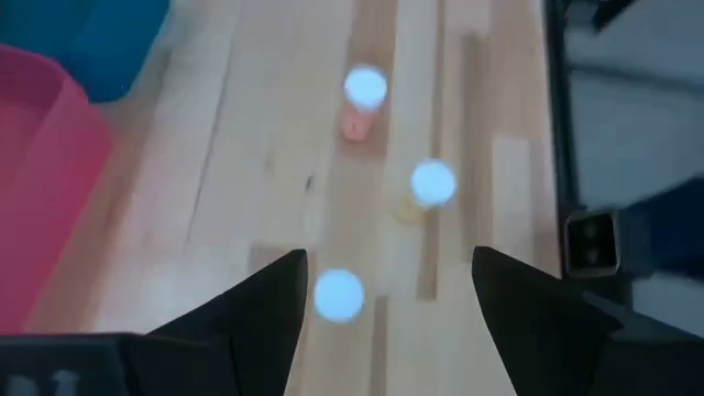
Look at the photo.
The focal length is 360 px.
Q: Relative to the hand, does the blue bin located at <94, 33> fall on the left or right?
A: Left.
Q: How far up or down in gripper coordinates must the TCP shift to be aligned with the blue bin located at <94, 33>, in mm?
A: Up by 78 mm.
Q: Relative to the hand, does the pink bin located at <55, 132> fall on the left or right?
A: Left.
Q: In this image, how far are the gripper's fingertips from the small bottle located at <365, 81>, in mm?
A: 149 mm.
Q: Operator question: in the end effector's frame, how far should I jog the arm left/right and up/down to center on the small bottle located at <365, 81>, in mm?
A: Left by 4 mm, up by 50 mm.
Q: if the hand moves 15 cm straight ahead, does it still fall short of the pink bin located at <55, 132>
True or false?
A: False.
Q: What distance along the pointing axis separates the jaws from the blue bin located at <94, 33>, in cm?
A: 13.8 cm.
